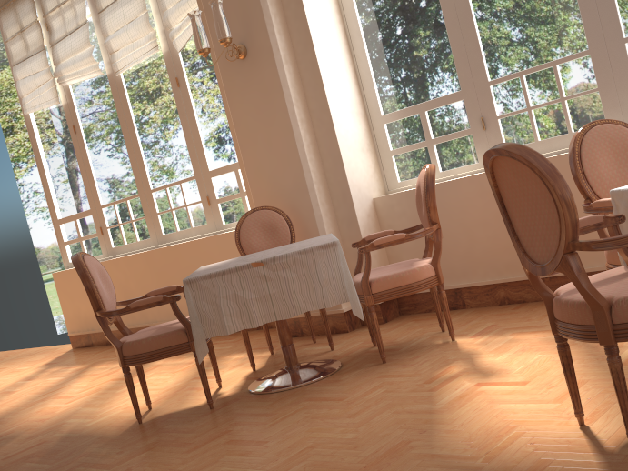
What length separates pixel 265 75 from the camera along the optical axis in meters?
5.24

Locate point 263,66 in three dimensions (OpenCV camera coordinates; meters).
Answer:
(-0.33, -1.09, 5.24)

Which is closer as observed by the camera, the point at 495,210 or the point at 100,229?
the point at 495,210

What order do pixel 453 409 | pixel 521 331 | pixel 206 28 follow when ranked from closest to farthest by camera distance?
pixel 453 409
pixel 521 331
pixel 206 28

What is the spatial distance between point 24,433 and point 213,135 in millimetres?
2755

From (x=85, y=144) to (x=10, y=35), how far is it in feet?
4.83

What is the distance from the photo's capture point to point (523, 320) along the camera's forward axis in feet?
13.9

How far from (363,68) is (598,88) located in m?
1.62

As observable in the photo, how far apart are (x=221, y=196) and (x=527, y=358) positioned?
11.9 feet

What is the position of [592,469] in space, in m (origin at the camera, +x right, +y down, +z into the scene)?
(0.76, 0.64, 2.19)

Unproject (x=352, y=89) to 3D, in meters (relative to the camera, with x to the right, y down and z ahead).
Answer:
(0.25, -0.97, 5.32)

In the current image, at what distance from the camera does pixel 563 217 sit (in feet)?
7.13

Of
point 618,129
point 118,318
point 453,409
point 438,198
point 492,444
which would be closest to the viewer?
point 492,444

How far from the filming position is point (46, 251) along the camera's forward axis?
14259mm

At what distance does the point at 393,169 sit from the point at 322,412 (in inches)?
88.4

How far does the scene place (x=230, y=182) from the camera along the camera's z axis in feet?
21.2

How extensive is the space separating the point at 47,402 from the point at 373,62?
3165mm

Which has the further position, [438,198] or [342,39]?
[342,39]

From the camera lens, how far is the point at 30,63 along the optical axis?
7963 mm

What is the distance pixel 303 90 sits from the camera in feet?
17.2

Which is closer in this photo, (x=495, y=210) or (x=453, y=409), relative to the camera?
(x=453, y=409)

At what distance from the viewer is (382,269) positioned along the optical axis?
173 inches

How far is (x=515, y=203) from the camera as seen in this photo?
2435 mm
